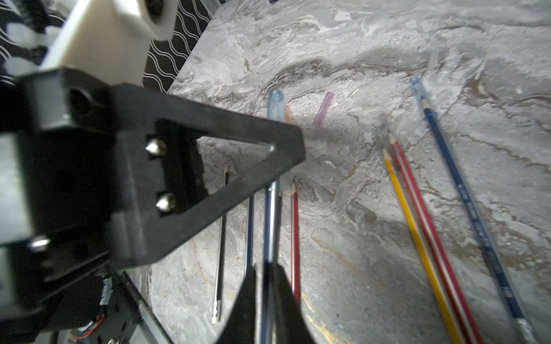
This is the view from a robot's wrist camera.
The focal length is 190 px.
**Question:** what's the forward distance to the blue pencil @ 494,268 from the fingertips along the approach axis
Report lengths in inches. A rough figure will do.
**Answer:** 1

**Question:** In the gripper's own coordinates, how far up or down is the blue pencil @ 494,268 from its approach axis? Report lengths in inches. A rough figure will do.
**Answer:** 1 down

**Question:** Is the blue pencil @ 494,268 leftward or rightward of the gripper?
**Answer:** right

